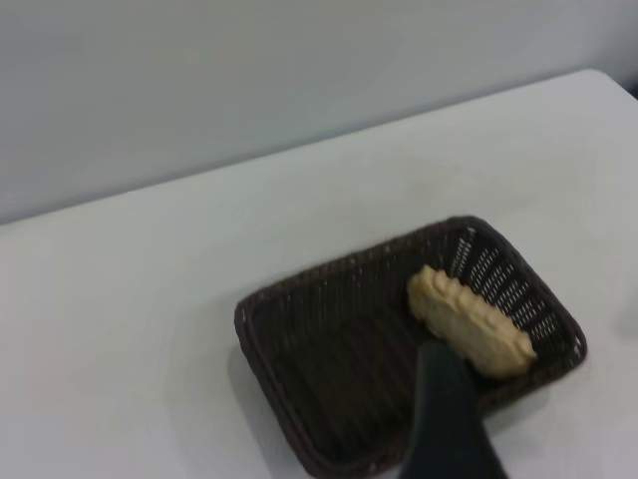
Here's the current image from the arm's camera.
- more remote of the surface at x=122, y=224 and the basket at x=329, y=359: the surface at x=122, y=224
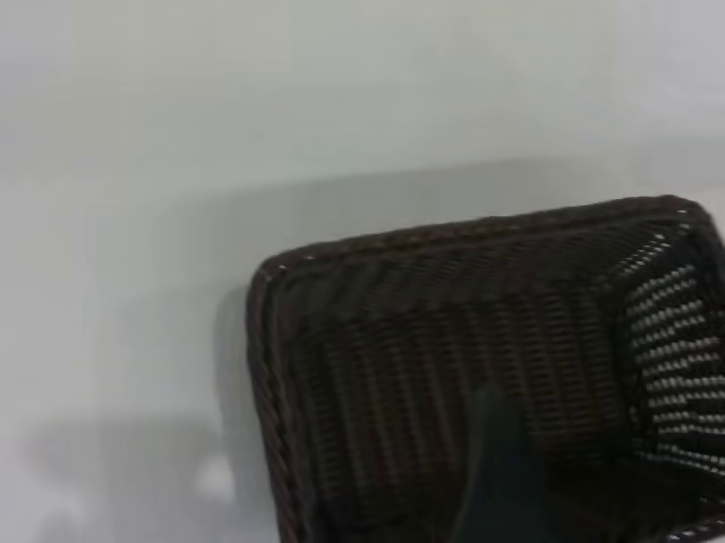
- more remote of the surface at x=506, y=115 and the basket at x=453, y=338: the surface at x=506, y=115
